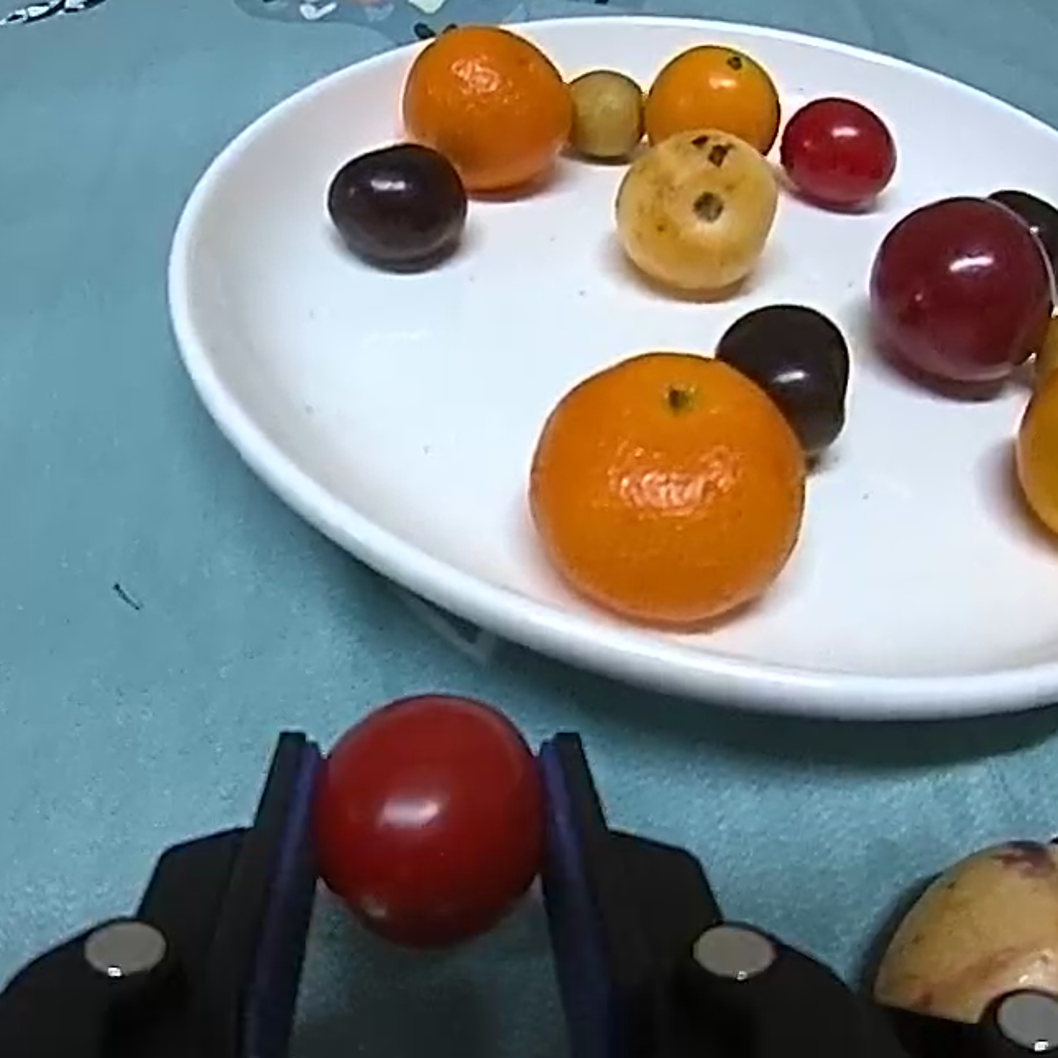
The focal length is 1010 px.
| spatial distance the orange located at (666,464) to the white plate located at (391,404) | 7 cm |
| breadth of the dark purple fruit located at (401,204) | 3 cm |
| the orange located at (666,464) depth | 15 cm |
